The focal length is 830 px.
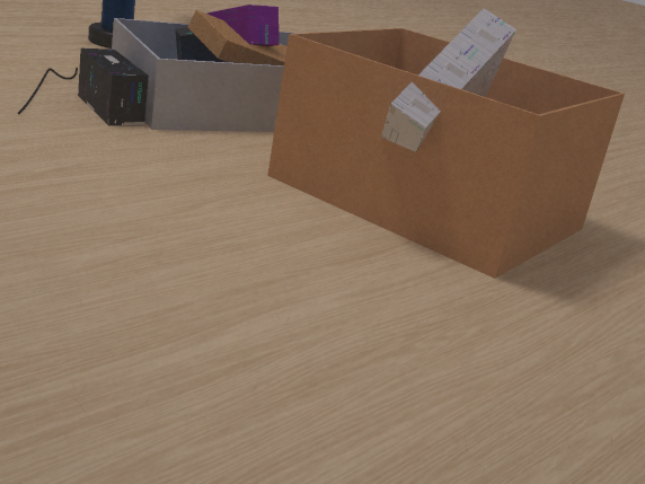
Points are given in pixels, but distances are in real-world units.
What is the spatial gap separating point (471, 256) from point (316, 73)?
342mm

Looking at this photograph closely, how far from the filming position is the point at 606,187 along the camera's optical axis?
1526 millimetres

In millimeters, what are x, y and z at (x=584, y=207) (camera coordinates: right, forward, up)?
(401, 1268, 53)

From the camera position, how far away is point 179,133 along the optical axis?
1396 millimetres

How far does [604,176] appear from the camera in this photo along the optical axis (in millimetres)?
1593

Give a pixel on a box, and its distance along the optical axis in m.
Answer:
[113, 87], 1.345 m

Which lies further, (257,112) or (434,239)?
(257,112)

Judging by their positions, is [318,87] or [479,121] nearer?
[479,121]

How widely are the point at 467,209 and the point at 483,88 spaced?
0.787 feet

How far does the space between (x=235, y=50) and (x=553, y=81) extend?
1.758 feet

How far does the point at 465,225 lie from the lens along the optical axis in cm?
108.5

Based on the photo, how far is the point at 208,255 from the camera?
998 millimetres

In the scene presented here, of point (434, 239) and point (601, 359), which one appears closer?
point (601, 359)

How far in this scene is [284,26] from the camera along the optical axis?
247.9 centimetres

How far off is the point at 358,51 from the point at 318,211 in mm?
312

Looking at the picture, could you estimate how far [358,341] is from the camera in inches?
34.40

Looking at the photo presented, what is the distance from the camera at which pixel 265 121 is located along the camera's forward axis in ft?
4.85

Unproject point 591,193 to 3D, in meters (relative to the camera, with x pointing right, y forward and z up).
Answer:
(0.412, 1.269, 0.074)
